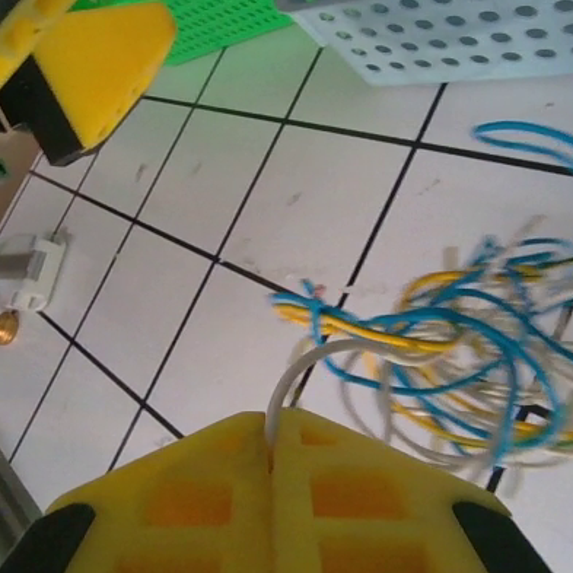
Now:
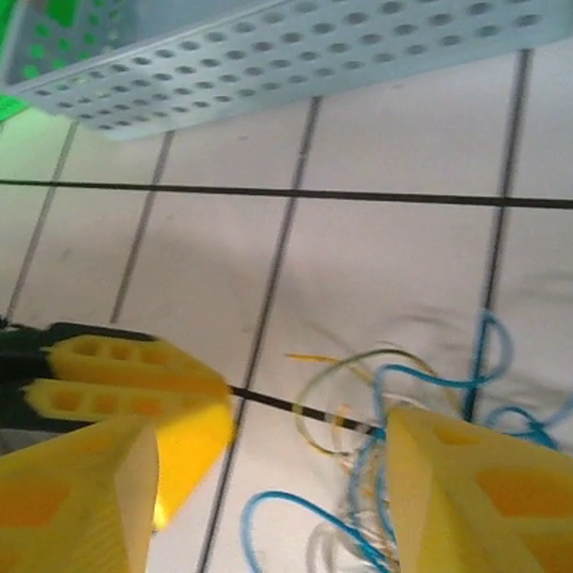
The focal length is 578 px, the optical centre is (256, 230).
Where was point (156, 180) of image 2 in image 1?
[423, 136]
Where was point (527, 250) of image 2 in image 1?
out of view
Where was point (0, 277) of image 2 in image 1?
[213, 209]
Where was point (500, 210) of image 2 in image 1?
out of view
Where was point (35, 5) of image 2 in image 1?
out of view
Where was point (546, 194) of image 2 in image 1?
out of view
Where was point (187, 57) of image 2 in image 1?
out of view
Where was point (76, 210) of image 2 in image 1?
[312, 153]
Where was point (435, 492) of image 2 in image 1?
on the gripper
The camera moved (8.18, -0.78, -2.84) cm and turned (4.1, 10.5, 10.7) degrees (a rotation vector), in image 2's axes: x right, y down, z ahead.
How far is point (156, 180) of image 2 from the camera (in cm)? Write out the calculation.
Match in image 1: (423, 136)
Lens distortion: small
Corrected for the turn = (423, 136) rotated by (-4.1, -10.5, -10.7) degrees = (297, 162)
Disparity in x = 297 - 156 = 141 px
Pixels from centre = 297 - 256 = 41 px
Depth = (focal length · move right - pixels from centre · move ahead) / disparity = (578 · 8.18 - 41 · (-2.84)) / 141 = (4728.04 - (-116.44)) / 141 = 4844.48 / 141 = 34.4 cm
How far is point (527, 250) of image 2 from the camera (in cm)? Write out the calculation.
Match in image 1: out of view, so can't triangulate
Estimated depth ≈ 22.1 cm
